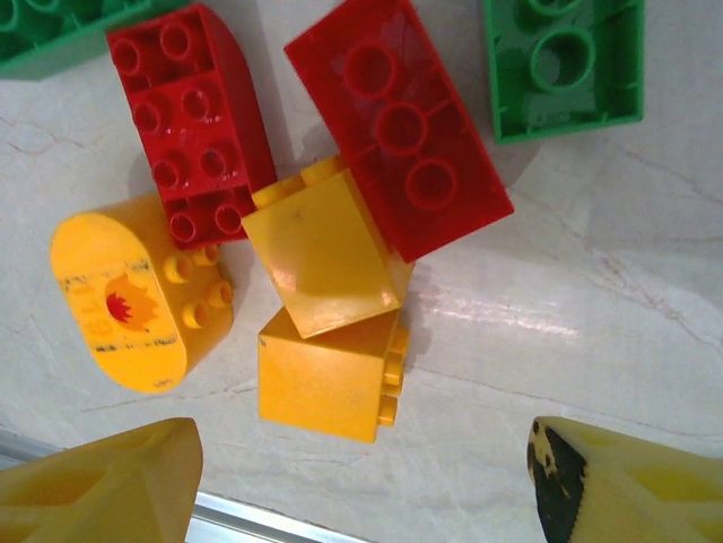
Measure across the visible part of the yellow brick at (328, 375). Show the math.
Actual size: about 4.4 cm
Endpoints: (259, 374), (403, 377)
Apparent size = sqrt((403 - 259)^2 + (377 - 374)^2) = 144 px
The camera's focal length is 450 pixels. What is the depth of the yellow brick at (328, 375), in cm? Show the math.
Distance = focal length * actual size / apparent size = 450 * 4.4 / 144 = 13.8 cm
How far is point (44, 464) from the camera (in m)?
0.070
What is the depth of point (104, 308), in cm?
14.1
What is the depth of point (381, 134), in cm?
11.3
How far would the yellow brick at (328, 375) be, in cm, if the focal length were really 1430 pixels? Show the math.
Distance = focal length * actual size / apparent size = 1430 * 4.4 / 144 = 43.7 cm
